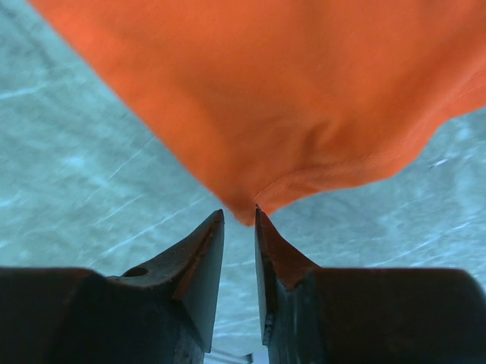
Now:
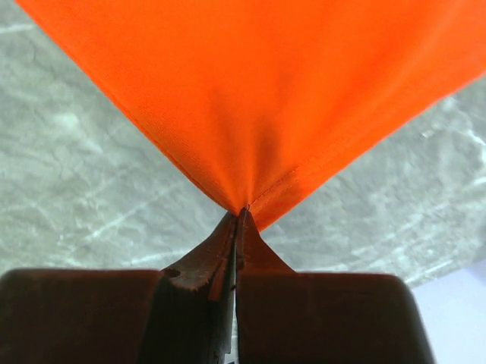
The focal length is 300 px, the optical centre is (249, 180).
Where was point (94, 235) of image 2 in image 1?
[109, 251]
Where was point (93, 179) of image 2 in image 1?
[104, 207]
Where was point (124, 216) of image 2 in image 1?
[134, 236]
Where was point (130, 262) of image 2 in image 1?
hidden
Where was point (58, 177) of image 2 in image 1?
[72, 205]
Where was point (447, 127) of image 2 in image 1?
[464, 156]
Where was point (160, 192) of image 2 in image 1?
[166, 217]
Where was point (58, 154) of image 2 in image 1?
[71, 188]
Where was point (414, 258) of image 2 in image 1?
hidden
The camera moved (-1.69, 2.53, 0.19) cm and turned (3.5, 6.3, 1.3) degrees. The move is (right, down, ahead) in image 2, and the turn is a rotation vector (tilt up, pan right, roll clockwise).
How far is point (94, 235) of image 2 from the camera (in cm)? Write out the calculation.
Same point in image 1: (109, 251)
Lens distortion: small
With the camera's turn undone = (109, 251) rotated by (-3.5, -6.3, -1.3) degrees = (66, 280)
Parallax in y = 280 - 235 = 45 px
Pixels from centre = 280 - 180 = 100 px
Depth = (focal length * move down - pixels from centre * move ahead) / parallax = (300 * 2.53 - 100 * 0.19) / 45 = (759 - 19) / 45 = 740 / 45 = 16.4 cm
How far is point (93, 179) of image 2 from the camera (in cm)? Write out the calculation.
Same point in image 1: (104, 207)
Lens distortion: small
With the camera's turn undone = (104, 207) rotated by (-3.5, -6.3, -1.3) degrees = (60, 232)
Parallax in y = 232 - 179 = 53 px
Pixels from centre = 232 - 180 = 52 px
Depth = (focal length * move down - pixels from centre * move ahead) / parallax = (300 * 2.53 - 52 * 0.19) / 53 = (759 - 9.88) / 53 = 749.12 / 53 = 14.1 cm
